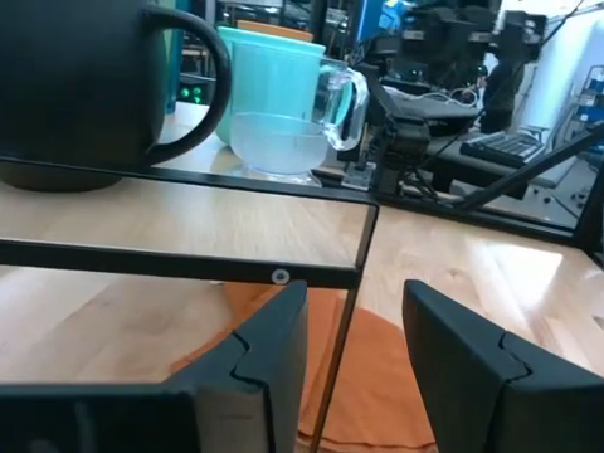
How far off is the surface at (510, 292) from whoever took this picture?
around 506 mm

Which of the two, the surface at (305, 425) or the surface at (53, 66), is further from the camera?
the surface at (305, 425)

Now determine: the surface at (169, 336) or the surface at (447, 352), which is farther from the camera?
the surface at (169, 336)

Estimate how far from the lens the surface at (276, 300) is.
around 92 mm

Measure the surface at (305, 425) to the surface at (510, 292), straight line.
around 359 mm

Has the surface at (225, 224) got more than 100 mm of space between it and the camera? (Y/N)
Y

